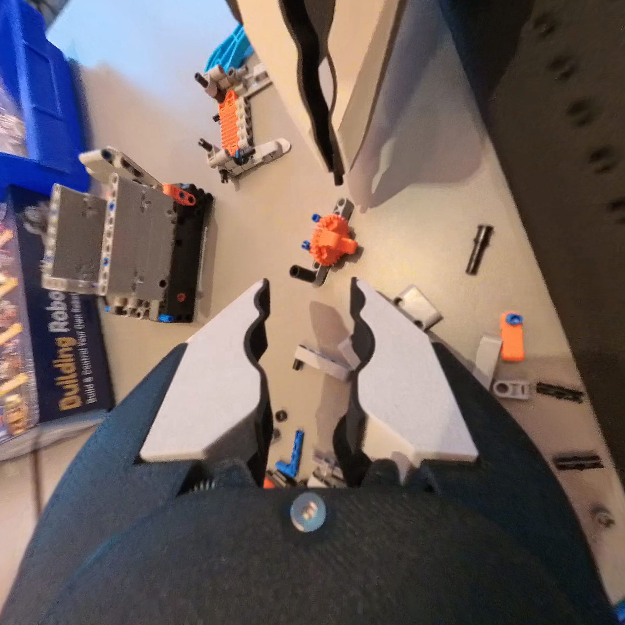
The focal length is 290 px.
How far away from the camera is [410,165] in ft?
0.54

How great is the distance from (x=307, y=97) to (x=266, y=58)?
0.02 m

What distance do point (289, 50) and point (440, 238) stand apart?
10.9 cm

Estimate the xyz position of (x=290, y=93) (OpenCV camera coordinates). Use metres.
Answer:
(-0.009, -0.092, 0.120)

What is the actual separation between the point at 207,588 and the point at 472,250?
0.16 metres

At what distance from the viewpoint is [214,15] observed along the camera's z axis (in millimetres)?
235

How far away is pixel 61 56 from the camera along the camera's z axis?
32.6cm

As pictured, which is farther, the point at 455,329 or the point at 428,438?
the point at 455,329

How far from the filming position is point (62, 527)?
0.166 feet

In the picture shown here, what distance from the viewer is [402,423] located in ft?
0.22

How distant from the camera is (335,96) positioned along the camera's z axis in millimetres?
113

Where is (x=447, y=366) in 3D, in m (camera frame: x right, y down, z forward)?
(0.039, 0.016, 0.084)

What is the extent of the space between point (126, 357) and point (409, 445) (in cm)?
28.4

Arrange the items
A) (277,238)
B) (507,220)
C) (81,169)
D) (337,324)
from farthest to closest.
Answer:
(81,169), (277,238), (337,324), (507,220)

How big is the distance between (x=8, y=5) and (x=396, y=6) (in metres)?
0.45

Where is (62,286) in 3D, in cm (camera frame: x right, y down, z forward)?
(-14.9, -1.5, 17.0)

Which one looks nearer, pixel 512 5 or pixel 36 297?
pixel 512 5

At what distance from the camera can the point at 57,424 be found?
0.23 metres

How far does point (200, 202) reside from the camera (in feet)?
0.72

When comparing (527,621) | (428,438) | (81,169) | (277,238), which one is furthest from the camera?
(81,169)

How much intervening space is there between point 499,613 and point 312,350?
147 mm

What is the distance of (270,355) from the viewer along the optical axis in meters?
0.20

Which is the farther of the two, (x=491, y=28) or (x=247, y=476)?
(x=491, y=28)
